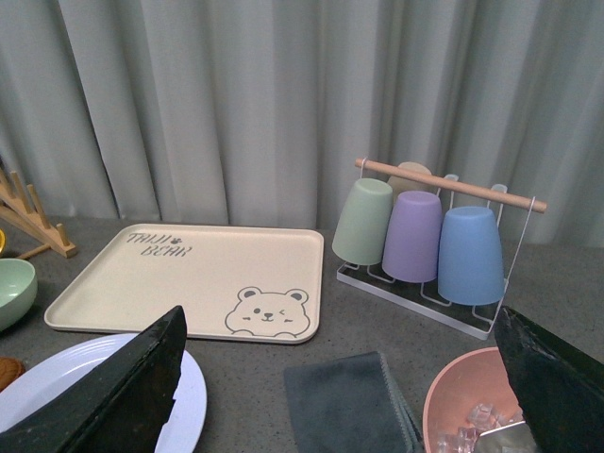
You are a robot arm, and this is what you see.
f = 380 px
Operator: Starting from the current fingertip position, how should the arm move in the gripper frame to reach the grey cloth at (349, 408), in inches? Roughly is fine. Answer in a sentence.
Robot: It needs 2 inches right, 11 inches down and 7 inches forward.
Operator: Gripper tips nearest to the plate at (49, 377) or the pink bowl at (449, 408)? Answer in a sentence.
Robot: My pick is the pink bowl.
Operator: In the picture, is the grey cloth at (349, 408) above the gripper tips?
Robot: No.
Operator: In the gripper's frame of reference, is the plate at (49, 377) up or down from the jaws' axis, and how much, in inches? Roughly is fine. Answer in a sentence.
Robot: In the gripper frame, the vertical correction needed to align with the plate at (49, 377) is 11 inches down.
